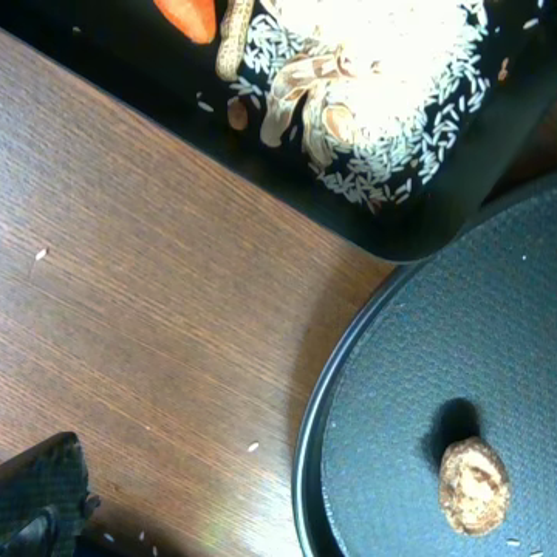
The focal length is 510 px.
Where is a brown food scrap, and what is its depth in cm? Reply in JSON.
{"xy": [472, 483], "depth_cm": 26.4}
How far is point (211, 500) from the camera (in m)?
0.284
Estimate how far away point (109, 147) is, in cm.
21.5
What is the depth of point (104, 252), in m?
0.231
